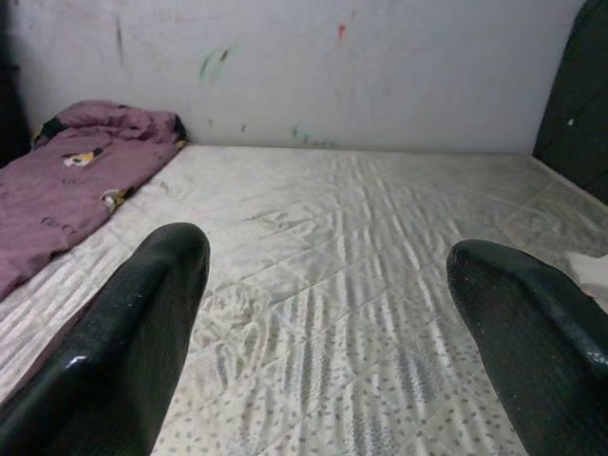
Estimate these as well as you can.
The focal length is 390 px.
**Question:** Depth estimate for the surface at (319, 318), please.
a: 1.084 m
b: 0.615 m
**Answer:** b

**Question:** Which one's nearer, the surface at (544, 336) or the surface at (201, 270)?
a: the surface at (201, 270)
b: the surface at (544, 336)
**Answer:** b

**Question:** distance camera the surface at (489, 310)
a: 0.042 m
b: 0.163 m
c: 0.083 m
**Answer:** c

